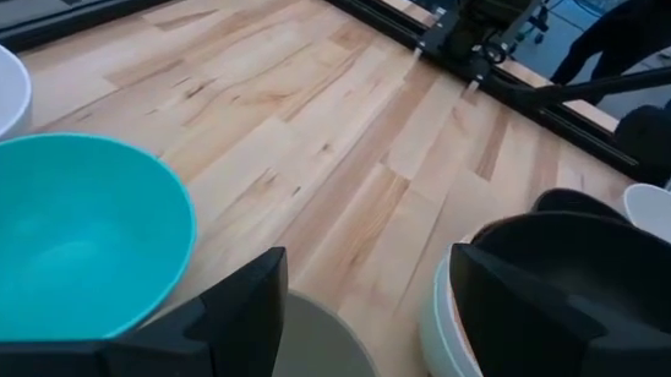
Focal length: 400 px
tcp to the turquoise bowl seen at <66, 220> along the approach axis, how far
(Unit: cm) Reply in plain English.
The forward offset of the turquoise bowl seen at <66, 220> from the gripper's fingertips along the gripper's pointing direction is 15.9 cm.
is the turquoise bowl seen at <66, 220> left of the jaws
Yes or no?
yes
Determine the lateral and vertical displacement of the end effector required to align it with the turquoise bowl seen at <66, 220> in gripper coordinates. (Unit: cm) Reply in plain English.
The sideways and vertical offset from the gripper's axis to the turquoise bowl seen at <66, 220> is 19.9 cm to the left and 5.8 cm down.
